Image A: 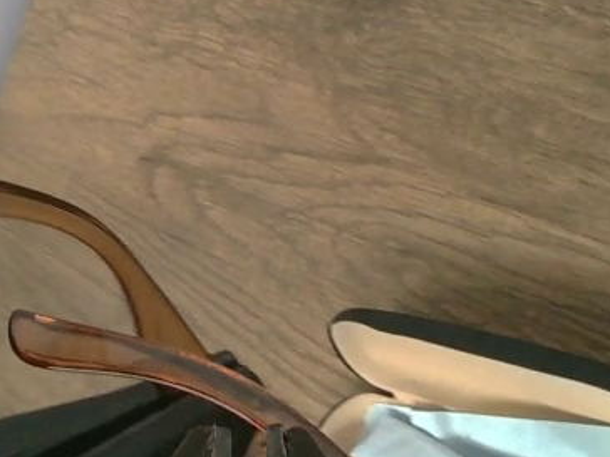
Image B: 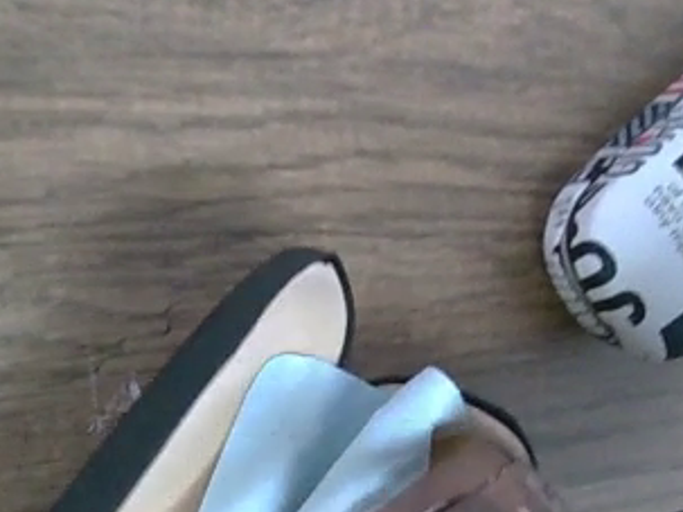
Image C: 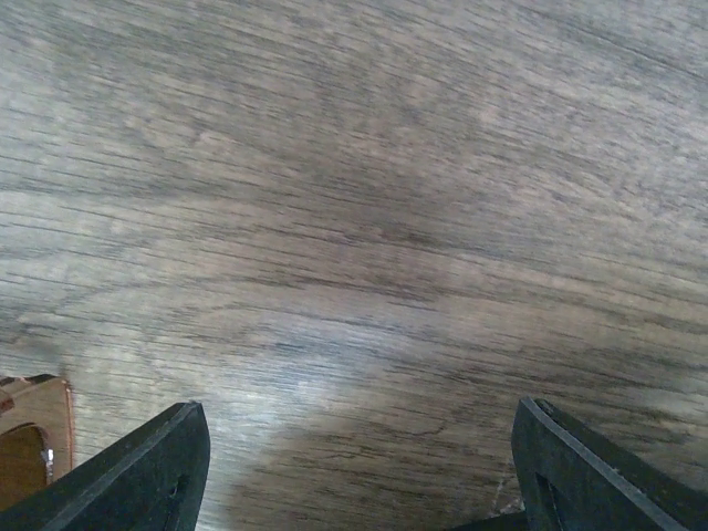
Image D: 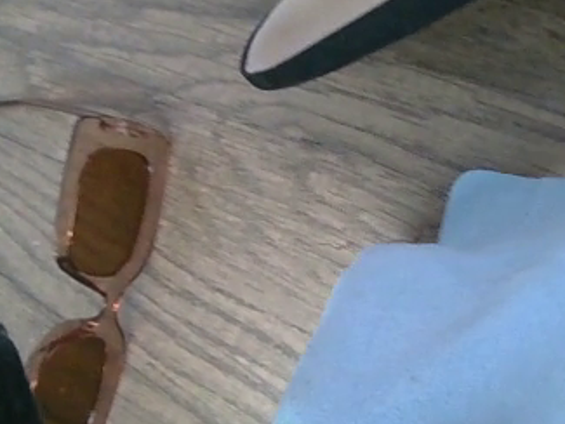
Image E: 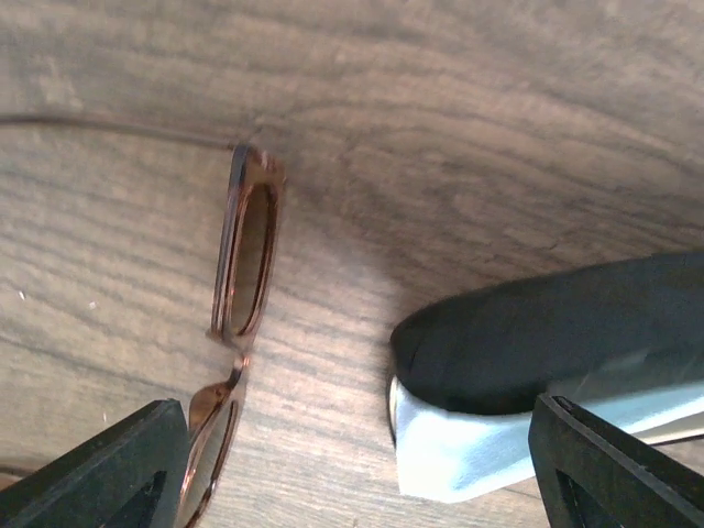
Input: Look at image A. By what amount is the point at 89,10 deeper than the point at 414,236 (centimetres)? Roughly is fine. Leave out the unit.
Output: 16
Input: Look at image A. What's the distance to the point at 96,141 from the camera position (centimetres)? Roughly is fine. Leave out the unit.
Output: 48
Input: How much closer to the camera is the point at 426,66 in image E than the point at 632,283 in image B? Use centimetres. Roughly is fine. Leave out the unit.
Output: 9
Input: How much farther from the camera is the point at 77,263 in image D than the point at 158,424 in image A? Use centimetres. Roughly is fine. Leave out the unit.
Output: 10
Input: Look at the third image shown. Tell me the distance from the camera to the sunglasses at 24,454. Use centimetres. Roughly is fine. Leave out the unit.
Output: 11
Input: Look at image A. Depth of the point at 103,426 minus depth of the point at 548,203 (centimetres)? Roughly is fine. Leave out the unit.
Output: -15
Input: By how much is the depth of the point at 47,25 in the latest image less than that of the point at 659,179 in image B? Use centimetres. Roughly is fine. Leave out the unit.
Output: 11
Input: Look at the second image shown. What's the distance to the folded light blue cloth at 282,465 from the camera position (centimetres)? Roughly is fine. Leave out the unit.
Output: 18
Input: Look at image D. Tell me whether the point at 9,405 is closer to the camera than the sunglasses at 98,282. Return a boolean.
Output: True
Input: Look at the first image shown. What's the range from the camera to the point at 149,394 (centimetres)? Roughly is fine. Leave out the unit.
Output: 17
